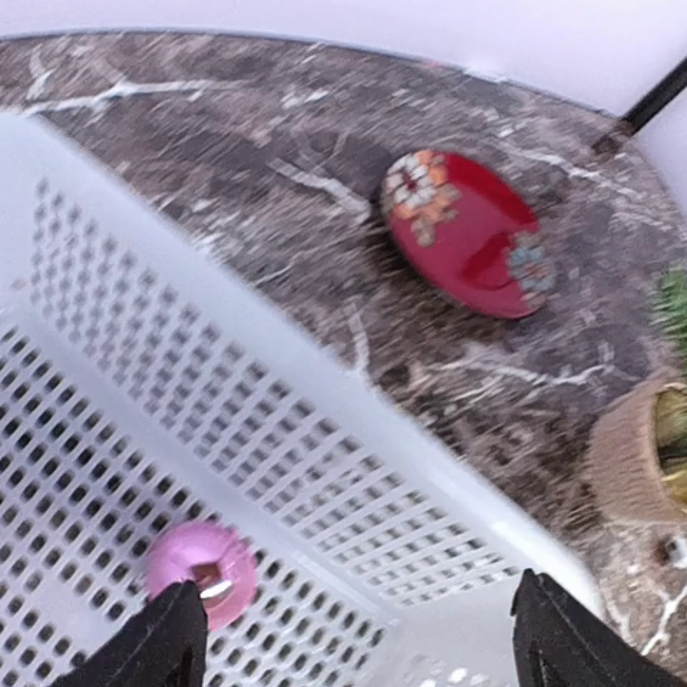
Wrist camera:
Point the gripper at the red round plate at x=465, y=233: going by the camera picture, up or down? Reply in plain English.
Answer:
It has to go up to point at the red round plate at x=465, y=233.
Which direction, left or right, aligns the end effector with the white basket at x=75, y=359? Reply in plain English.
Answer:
Going by the photo, left.
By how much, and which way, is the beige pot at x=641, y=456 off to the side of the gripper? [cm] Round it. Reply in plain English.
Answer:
About 19 centimeters to the right.
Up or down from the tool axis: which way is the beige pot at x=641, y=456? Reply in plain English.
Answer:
To aim directly at the beige pot at x=641, y=456, the end effector must shift, in its own frame, down.
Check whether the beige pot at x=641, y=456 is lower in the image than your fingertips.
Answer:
No.
